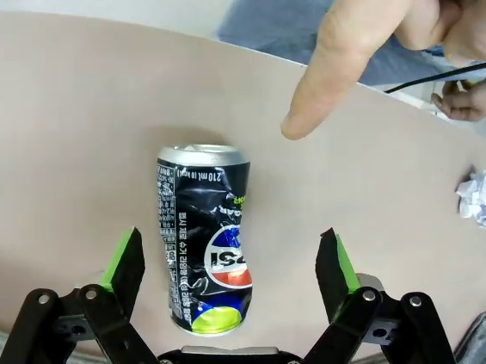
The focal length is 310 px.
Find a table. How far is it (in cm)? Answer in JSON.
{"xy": [39, 122], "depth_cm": 17.6}
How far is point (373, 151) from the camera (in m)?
0.223
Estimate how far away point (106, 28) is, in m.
0.174
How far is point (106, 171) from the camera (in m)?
0.190
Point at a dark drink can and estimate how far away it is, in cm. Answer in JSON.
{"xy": [206, 210], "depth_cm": 16.1}
